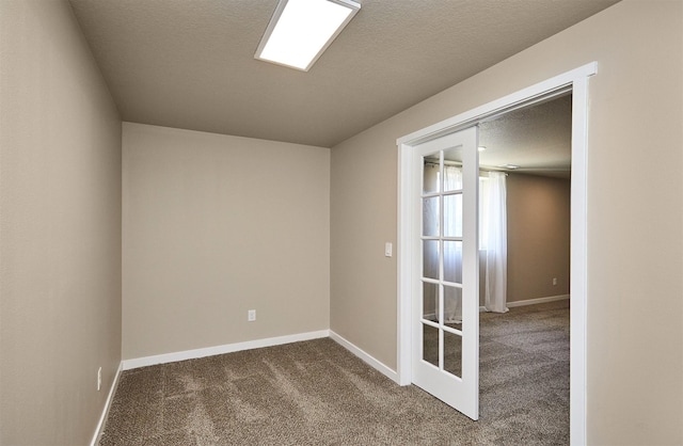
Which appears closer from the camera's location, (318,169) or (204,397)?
(204,397)

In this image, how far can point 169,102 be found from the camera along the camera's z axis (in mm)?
2900

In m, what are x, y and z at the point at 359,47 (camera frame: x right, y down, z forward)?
(0.10, -0.99, 2.02)

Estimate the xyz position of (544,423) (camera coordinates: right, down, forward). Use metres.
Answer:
(1.42, 1.40, 2.50)

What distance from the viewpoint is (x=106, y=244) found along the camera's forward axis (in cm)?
267

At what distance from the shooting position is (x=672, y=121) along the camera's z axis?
4.75 ft

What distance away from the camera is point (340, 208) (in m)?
4.16

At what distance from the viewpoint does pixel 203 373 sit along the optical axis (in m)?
3.29

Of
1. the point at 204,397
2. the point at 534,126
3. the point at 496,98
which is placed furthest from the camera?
the point at 534,126

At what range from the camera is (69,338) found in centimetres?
169

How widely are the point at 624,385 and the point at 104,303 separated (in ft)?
10.3

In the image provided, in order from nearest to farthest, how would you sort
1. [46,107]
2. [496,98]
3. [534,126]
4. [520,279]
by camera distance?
[46,107]
[496,98]
[534,126]
[520,279]

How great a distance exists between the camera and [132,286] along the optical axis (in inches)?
136

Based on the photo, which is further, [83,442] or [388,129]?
[388,129]

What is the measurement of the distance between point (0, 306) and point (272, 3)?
5.02ft

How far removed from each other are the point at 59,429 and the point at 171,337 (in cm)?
219

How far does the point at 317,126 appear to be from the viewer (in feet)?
11.6

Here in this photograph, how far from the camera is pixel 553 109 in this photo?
308 centimetres

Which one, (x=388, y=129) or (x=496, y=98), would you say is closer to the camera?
(x=496, y=98)

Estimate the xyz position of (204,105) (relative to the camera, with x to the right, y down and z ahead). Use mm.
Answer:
(-1134, -975, 2955)

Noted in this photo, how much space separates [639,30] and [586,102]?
0.33m

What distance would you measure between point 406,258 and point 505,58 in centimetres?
164

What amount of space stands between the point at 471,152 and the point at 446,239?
2.20 ft
